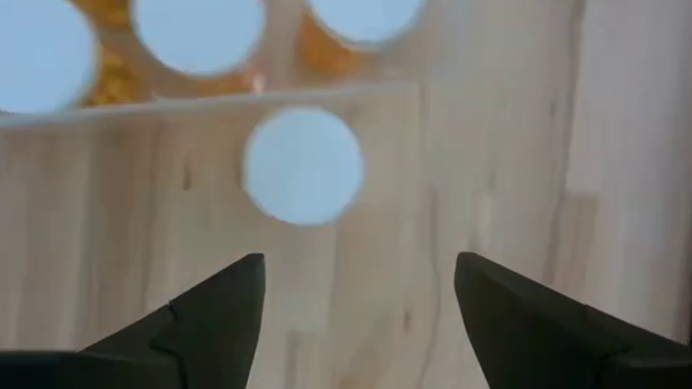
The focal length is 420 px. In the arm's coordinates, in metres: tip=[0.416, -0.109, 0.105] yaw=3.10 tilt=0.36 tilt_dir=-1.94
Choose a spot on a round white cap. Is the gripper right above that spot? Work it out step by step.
Round white cap: pixel (197, 9)
Going straight down, the gripper lands at: (315, 227)
Gap right in the image ~ -0.049 m
Gap up in the image ~ 0.083 m
Image right, in the arm's axes = (cos(yaw), sin(yaw)) = (cos(3.10), sin(3.10)) = (-0.999, 0.042)
Image up, in the arm's axes = (-sin(yaw), cos(yaw)) = (-0.042, -0.999)
Move = gap right * image right + gap up * image up = -0.049 * (-0.999, 0.042) + 0.083 * (-0.042, -0.999) = (0.045, -0.085) m
New position = tip + move = (0.416, -0.109) + (0.045, -0.085) = (0.461, -0.194) m
Distance to move = sqrt(0.045**2 + (-0.085)**2) = 0.096 m
Lined up (within 0.02 m)? 0.096 >= 0.02, so no
